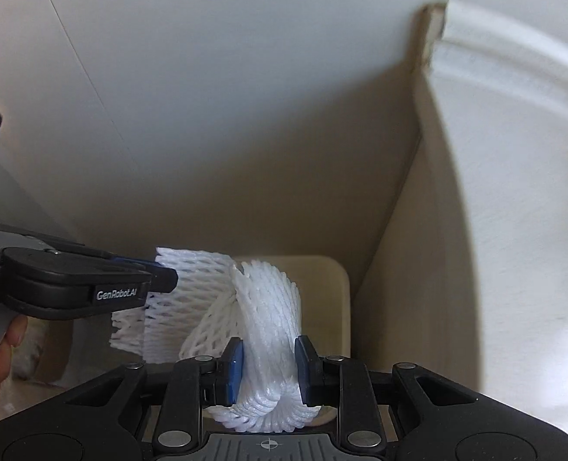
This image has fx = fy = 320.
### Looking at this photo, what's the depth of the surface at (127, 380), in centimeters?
7.2

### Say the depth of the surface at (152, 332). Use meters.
0.179

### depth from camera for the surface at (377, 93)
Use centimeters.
25.4

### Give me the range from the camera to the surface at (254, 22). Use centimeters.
21.2

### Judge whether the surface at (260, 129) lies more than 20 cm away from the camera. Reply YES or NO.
YES

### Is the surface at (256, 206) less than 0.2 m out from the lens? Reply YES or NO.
NO

